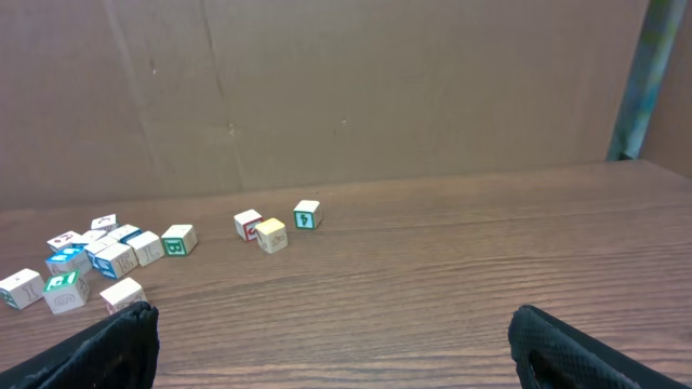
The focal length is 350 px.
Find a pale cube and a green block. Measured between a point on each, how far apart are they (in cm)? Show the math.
Pale cube: at (273, 238), depth ≈ 45.0 cm
Green block: at (174, 244), depth ≈ 45.9 cm
Offset across the image ≈ 13.2 cm
Depth offset = 45.9 - 45.0 = 0.9 cm
Total distance = sqrt(offset across the image^2 + depth offset^2) = sqrt(13.2^2 + 0.9^2) = 13.2 cm
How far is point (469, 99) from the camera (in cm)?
58.0
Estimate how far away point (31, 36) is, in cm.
52.1
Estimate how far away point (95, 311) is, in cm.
37.9
